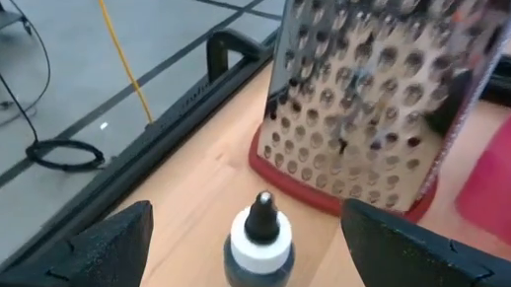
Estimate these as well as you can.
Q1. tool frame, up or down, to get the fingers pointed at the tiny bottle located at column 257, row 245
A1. For pointing at the tiny bottle located at column 257, row 245, the required vertical shift in the gripper frame is down.

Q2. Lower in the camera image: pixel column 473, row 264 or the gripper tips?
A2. In the camera image, pixel column 473, row 264 appears lower than the gripper tips.

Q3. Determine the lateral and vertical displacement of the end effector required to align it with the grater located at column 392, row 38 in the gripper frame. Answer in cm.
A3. The sideways and vertical offset from the gripper's axis to the grater located at column 392, row 38 is 8.1 centimetres to the right and 5.6 centimetres up.

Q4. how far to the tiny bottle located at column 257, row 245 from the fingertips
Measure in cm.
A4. About 3.5 centimetres from the tiny bottle located at column 257, row 245.

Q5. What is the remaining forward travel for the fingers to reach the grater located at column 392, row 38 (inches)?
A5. Roughly 3.1 inches ahead of the tips.

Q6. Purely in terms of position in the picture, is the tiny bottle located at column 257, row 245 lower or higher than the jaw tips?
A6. The tiny bottle located at column 257, row 245 is lower in the picture.

